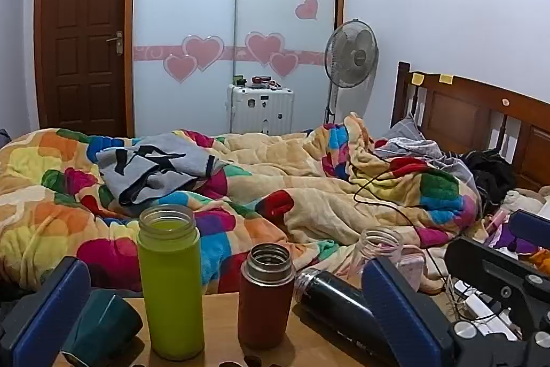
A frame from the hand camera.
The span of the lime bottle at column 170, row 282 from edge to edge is 60 millimeters.
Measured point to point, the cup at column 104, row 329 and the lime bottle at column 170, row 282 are 100 millimeters apart.
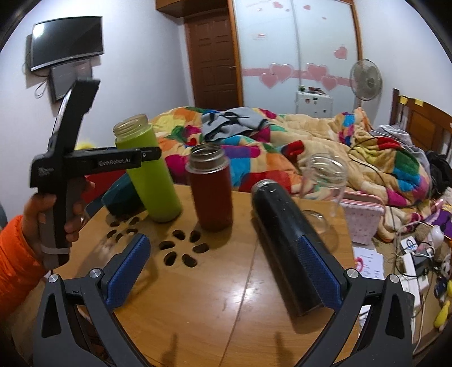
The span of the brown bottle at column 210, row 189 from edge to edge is 56 millimeters.
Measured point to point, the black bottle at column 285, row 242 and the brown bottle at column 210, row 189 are 117 millimeters apart.
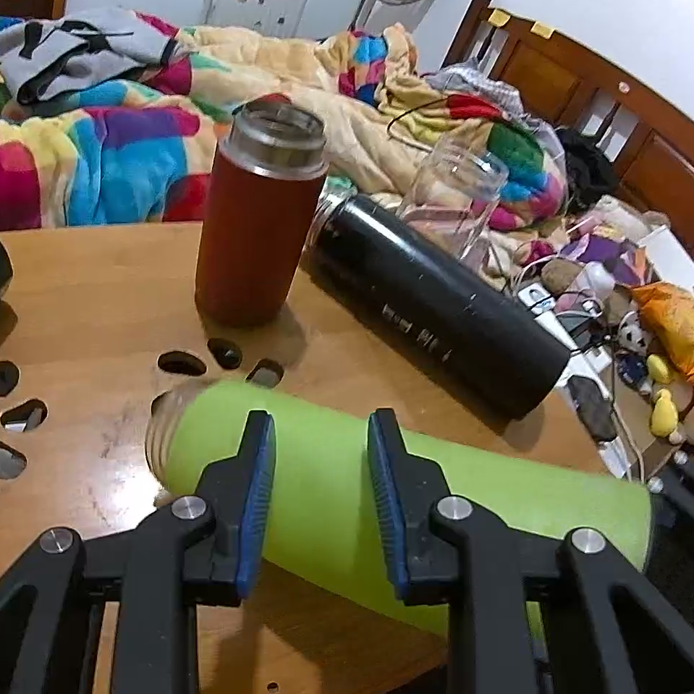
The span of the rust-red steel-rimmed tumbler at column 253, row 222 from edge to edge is 59 millimeters.
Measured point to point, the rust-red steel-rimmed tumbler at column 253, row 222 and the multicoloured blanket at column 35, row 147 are 363 millimeters apart.
